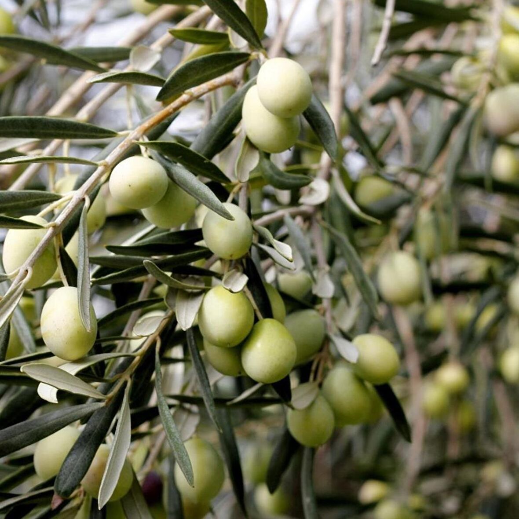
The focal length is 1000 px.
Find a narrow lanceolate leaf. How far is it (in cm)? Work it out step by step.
Position in the image: (172, 426)
Edge pixels: (156, 351), (190, 484)
Span in pixels = sqrt((190 - 156)^2 + (484 - 351)^2) = 137 px
Physical span: about 4.4 cm
Distance = focal length * physical span / span in pixels = 1000 * 4.4 / 137 = 32.1 cm
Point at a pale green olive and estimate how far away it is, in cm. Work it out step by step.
Position in the image: (66, 325)
Edge pixels: (57, 288), (75, 360)
Span in pixels = sqrt((75 - 57)^2 + (360 - 288)^2) = 74 px
Physical span: about 2.3 cm
Distance = focal length * physical span / span in pixels = 1000 * 2.3 / 74 = 31.1 cm
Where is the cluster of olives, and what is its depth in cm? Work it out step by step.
Position in the image: (276, 105)
Edge pixels: (264, 151), (289, 60)
Span in pixels = sqrt((289 - 264)^2 + (151 - 60)^2) = 94 px
Physical span: about 3.2 cm
Distance = focal length * physical span / span in pixels = 1000 * 3.2 / 94 = 34.0 cm
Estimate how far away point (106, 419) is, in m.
0.34
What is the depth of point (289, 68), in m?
0.33
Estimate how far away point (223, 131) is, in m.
0.38
